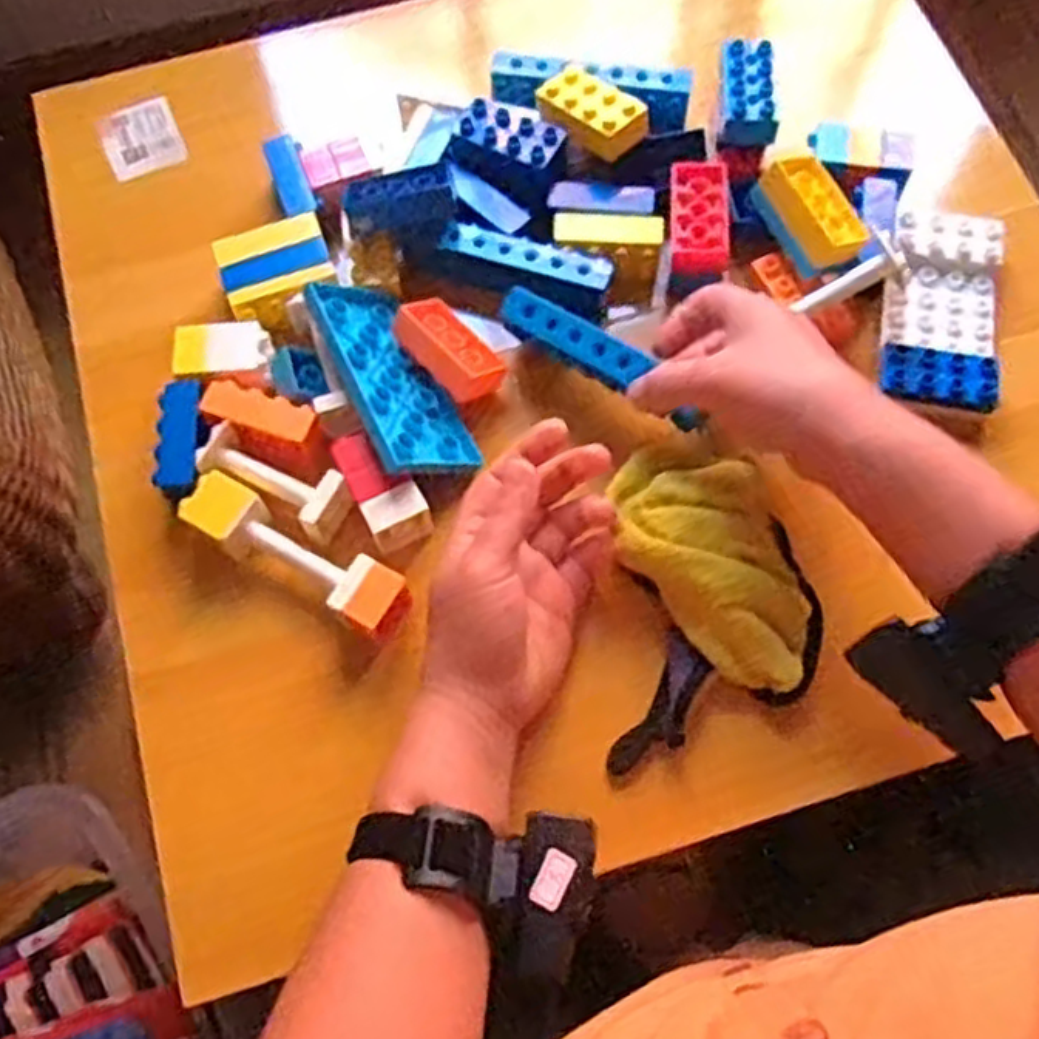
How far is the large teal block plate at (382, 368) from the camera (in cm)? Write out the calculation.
Opposite edges: (335, 284), (440, 476)
Actual size: about 12.2 cm
Size in pixels = sqrt((440 - 335)^2 + (476 - 284)^2) = 219 px
Focal length: about 1000 px
Depth = focal length * actual size / size in pixels = 1000 * 12.2 / 219 = 55.7 cm
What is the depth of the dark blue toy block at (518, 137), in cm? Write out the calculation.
Opposite edges: (455, 131), (567, 160)
Actual size: about 6.9 cm
Size in pixels = sqrt((567 - 455)^2 + (160 - 131)^2) = 116 px
Depth = focal length * actual size / size in pixels = 1000 * 6.9 / 116 = 59.5 cm
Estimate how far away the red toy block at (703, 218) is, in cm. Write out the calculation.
Opposite edges: (699, 160), (699, 276)
Actual size: about 6.7 cm
Size in pixels = 276 - 160 = 116 px
Depth = focal length * actual size / size in pixels = 1000 * 6.7 / 116 = 57.8 cm
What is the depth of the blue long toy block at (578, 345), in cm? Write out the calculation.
Opposite edges: (501, 302), (644, 377)
Actual size: about 8.8 cm
Size in pixels = sqrt((644 - 501)^2 + (377 - 302)^2) = 161 px
Depth = focal length * actual size / size in pixels = 1000 * 8.8 / 161 = 54.7 cm
